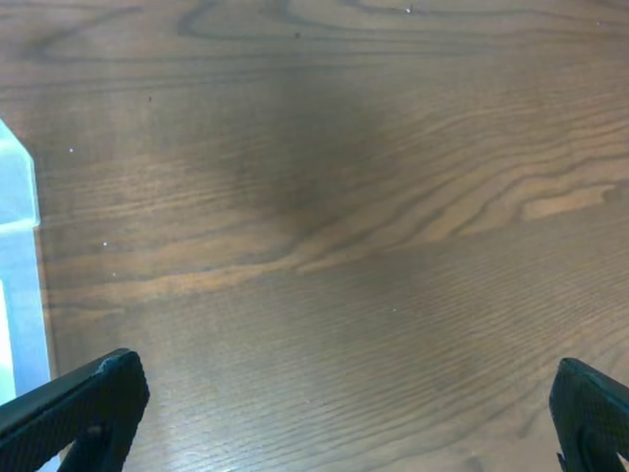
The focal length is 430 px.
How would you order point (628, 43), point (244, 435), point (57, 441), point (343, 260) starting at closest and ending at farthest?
point (57, 441) → point (244, 435) → point (343, 260) → point (628, 43)

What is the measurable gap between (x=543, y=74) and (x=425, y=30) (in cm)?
13.9

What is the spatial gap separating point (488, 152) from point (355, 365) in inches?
9.61

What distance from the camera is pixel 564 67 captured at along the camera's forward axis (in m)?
0.46

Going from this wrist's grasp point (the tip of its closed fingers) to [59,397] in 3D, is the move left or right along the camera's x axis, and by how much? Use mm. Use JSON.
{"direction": "left", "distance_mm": 50}

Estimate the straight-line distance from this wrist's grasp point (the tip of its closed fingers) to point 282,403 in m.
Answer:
0.26

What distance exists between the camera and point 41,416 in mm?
71

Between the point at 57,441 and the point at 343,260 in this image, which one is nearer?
the point at 57,441

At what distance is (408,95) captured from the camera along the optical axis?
421 millimetres

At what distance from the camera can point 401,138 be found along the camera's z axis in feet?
1.33

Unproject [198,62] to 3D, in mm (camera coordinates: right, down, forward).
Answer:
(-108, -163, 405)

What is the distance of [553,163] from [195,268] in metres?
0.36

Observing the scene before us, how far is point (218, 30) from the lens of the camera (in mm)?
417

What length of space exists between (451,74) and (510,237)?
18.2 cm

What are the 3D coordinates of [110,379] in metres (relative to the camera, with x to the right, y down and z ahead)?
(-0.040, 0.028, 0.087)

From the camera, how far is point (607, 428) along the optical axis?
72mm

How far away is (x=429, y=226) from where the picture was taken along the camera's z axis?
0.38 m

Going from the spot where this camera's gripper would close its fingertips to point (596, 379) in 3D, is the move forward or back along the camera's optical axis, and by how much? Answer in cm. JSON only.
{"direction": "back", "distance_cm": 1.9}

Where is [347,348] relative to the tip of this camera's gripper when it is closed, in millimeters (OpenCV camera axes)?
(22, 57, 252)

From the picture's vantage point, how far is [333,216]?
1.236 feet

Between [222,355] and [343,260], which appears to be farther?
[343,260]

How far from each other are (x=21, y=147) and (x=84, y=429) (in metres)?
0.36

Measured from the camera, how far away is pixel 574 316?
1.231ft

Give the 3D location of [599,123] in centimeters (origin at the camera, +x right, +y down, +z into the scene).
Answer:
(31.0, -12.2, 43.9)

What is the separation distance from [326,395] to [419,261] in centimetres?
13.8

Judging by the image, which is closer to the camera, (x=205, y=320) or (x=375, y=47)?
(x=205, y=320)

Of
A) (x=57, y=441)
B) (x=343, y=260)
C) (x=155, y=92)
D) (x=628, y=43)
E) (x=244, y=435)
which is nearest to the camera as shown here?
(x=57, y=441)
